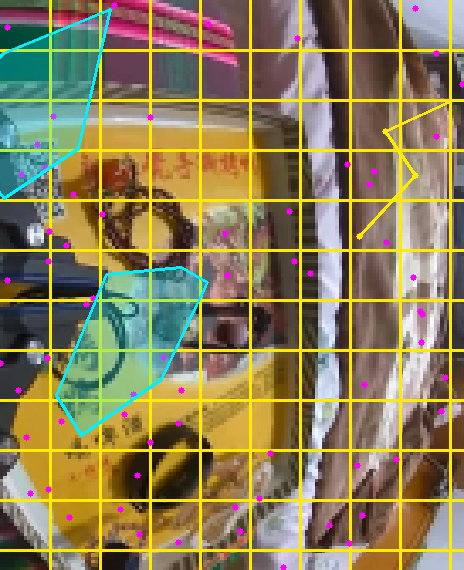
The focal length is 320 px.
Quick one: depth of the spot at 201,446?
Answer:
20.1cm
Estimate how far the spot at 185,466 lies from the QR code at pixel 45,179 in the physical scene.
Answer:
19.9cm
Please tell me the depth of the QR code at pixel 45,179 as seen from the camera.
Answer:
12.1cm
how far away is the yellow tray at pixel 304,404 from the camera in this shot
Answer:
26.3cm
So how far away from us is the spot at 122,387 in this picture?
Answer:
16.1cm
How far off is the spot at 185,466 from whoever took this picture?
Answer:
19.8cm
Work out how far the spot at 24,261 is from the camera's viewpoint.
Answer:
7.1cm
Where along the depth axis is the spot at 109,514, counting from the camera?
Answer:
16.2cm
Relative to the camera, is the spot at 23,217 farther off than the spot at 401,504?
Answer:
no
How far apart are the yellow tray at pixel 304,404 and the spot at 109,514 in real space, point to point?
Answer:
18.1cm
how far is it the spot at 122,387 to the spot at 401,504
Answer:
192.5cm
